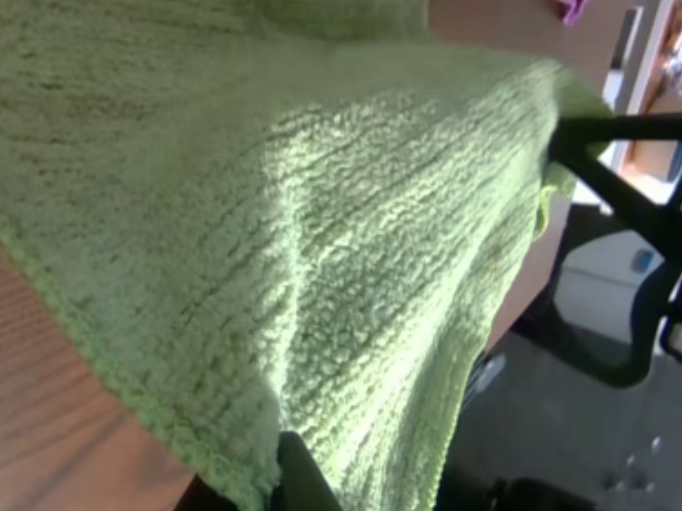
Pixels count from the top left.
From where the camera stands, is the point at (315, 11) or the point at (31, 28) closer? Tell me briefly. The point at (31, 28) is the nearer one.
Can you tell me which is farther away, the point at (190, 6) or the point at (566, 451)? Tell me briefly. The point at (566, 451) sits farther back.
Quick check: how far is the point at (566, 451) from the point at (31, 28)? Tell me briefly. ~308.5 cm
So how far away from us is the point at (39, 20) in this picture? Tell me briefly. That's 14.8 cm.
